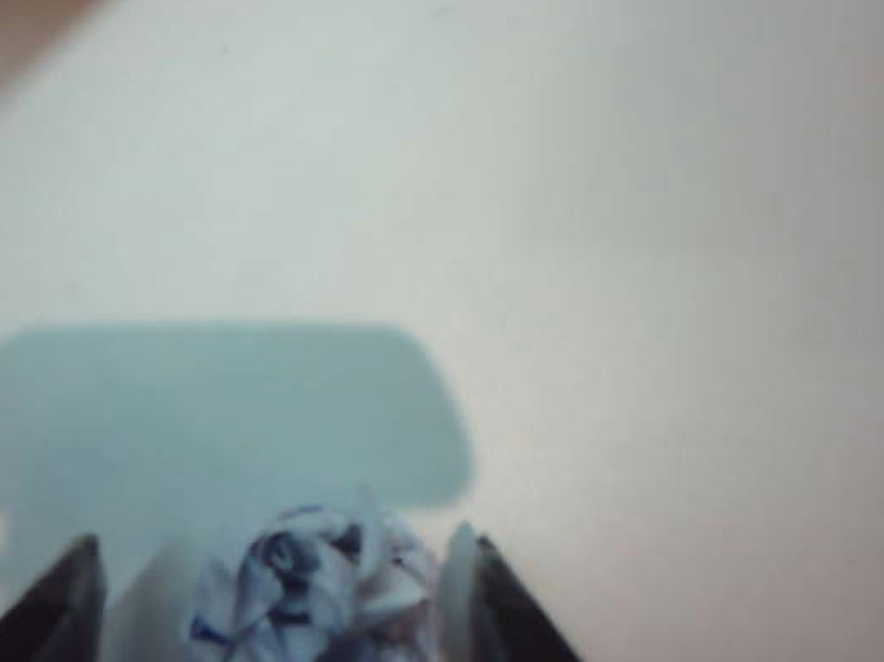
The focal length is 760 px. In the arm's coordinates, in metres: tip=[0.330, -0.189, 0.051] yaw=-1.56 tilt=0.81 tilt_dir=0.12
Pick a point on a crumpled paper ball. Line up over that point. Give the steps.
Crumpled paper ball: at (307, 590)
Spot straight below the gripper: (284, 567)
Gap right in the picture ~ 0.004 m
Gap up in the picture ~ -0.002 m
Picture right, in the arm's axes = (cos(yaw), sin(yaw)) = (cos(-1.56), sin(-1.56)) = (0.011, -1.000)
Picture up, in the arm's axes = (-sin(yaw), cos(yaw)) = (1.000, 0.011)
Move = gap right * picture right + gap up * picture up = 0.004 * (0.011, -1.000) + (-0.002) * (1.000, 0.011) = (-0.002, -0.004) m
Target = tip + move = (0.330, -0.189) + (-0.002, -0.004) = (0.328, -0.193) m
Distance to move = sqrt((-0.002)**2 + (-0.004)**2) = 0.004 m
Already lined up (within 0.02 m)? 0.004 < 0.02, so yes
